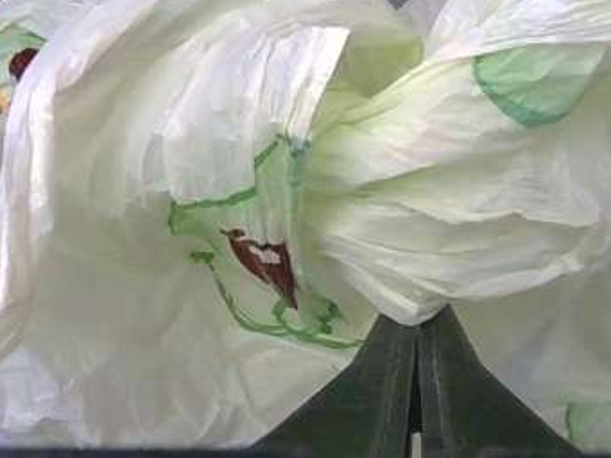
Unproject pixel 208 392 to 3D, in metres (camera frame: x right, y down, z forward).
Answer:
(-0.016, 0.029, 0.141)

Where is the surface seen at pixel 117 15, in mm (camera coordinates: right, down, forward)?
(-27, -31, 117)

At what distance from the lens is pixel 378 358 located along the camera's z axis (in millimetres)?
110

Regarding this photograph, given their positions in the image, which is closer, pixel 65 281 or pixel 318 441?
pixel 318 441

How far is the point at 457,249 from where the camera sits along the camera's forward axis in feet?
0.358

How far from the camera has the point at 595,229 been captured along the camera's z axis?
103mm

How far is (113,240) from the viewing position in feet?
0.414

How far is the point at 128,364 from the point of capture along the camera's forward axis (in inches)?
5.34

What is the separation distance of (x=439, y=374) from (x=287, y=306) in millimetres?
36

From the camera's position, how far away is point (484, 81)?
0.099 m

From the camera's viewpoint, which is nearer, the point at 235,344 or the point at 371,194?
the point at 371,194

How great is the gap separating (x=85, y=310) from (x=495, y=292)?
65mm

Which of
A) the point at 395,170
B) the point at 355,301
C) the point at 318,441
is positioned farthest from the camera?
the point at 355,301

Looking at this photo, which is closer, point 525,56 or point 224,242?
point 525,56

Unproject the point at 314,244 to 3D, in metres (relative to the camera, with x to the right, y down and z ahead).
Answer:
(0.002, 0.002, 0.116)

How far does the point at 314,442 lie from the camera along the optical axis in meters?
0.082

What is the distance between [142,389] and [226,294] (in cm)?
2.1

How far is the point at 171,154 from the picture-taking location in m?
0.111

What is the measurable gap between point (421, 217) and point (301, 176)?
18 millimetres

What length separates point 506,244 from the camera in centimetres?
10.7

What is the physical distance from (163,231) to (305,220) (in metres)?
0.025

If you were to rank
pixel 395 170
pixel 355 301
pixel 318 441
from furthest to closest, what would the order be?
pixel 355 301, pixel 395 170, pixel 318 441

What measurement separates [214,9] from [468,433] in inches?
2.84
